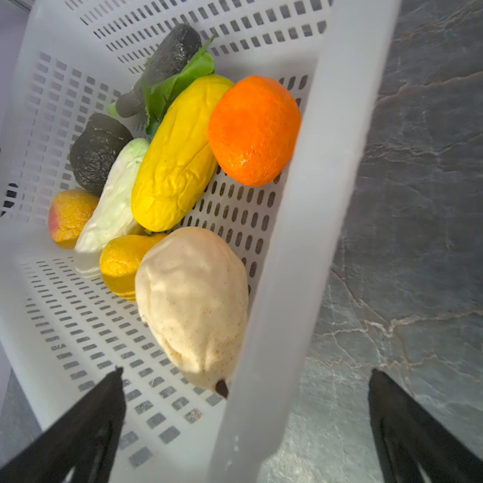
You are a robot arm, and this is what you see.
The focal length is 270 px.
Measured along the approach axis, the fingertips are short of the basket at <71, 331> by 2.8 in.
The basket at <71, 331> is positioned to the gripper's left.
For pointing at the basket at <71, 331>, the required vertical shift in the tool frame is down.
